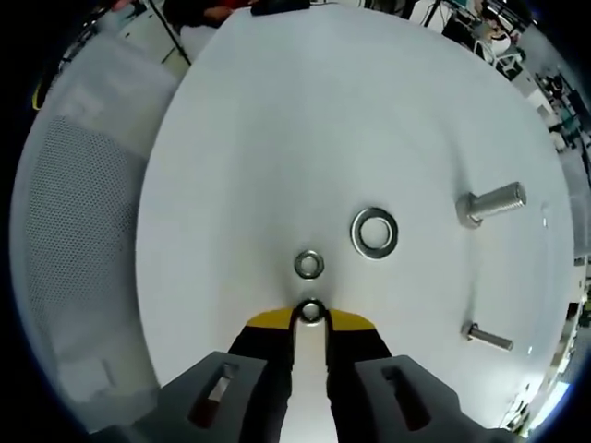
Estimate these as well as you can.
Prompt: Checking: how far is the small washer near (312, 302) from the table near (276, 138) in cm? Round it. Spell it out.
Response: twelve centimetres

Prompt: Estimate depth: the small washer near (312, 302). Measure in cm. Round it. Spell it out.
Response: twelve centimetres

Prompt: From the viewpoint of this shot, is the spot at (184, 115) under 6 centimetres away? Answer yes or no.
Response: no

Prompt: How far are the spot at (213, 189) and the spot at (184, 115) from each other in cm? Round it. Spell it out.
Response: ten centimetres

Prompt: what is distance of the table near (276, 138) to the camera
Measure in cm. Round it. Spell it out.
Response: fourteen centimetres

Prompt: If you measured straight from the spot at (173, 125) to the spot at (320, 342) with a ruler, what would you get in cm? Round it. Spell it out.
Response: twenty-three centimetres

